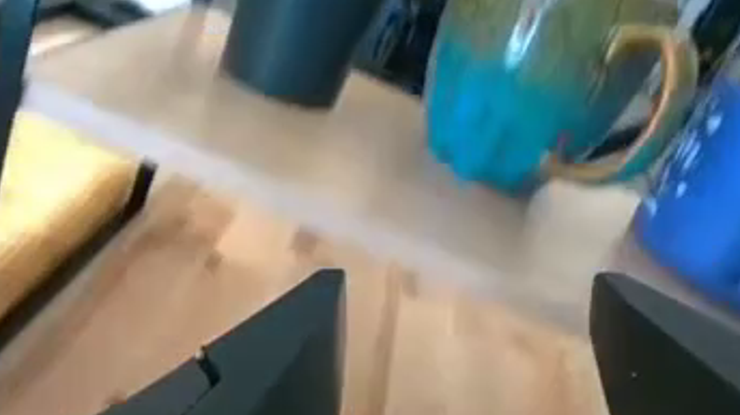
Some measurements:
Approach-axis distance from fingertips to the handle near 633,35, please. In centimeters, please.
About 19 centimeters, forward only.
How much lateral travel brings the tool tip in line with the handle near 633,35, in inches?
3 inches right, approximately.
